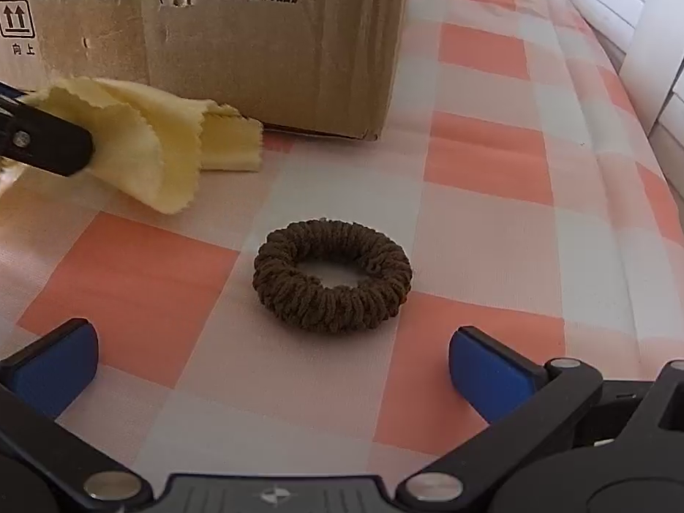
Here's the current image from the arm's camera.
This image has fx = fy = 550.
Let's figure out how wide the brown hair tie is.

around 0.046 metres

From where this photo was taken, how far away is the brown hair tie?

around 0.152 metres

